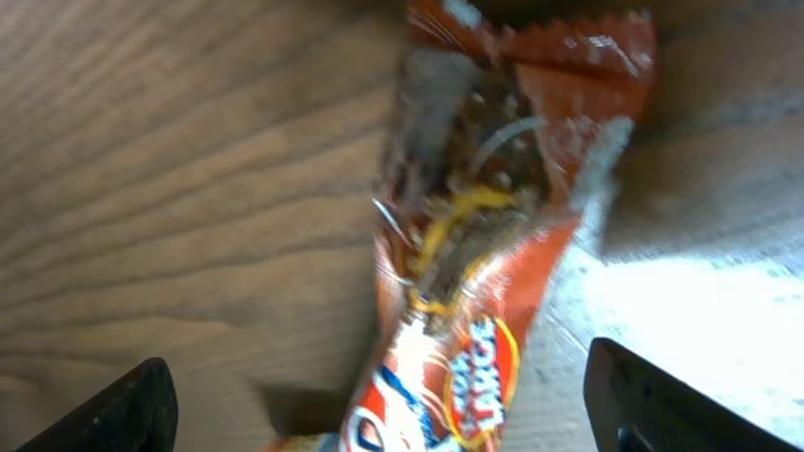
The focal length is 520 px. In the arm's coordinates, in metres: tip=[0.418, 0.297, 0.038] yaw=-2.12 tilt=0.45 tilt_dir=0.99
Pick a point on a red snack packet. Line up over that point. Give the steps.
Red snack packet: pixel (520, 101)
Going straight down, the gripper lands at: (381, 373)
Offset right in the picture ~ 0.017 m
Offset up in the picture ~ 0.051 m
Picture right, in the arm's axes = (cos(yaw), sin(yaw)) = (cos(-2.12), sin(-2.12)) = (-0.522, -0.853)
Picture up, in the arm's axes = (-sin(yaw), cos(yaw)) = (0.853, -0.522)
Move = offset right * picture right + offset up * picture up = 0.017 * (-0.522, -0.853) + 0.051 * (0.853, -0.522) = (0.035, -0.041) m
Goal = tip + move = (0.418, 0.297) + (0.035, -0.041) = (0.453, 0.256) m
Distance to move = sqrt(0.035**2 + (-0.041)**2) = 0.054 m
Lined up to begin with (within 0.02 m)? 0.054 >= 0.02, so no
